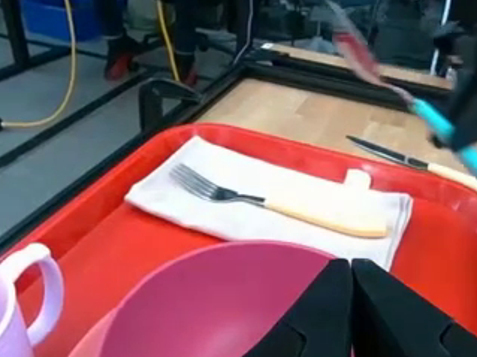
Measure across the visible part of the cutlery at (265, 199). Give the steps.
Actual span ≈ 20.8 cm
Edge pixels: (172, 176), (387, 229)
Apparent span = √((387 - 172)² + (229 - 176)²) = 221 px
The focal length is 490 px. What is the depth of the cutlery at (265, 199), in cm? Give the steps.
Depth = focal length × actual span / apparent span = 490 × 20.8 / 221 = 46.1 cm
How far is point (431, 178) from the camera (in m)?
0.492
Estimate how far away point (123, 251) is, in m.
0.390
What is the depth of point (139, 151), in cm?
48.1
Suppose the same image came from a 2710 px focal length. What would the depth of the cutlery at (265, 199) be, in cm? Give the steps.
Depth = focal length × actual span / apparent span = 2710 × 20.8 / 221 = 255.1 cm
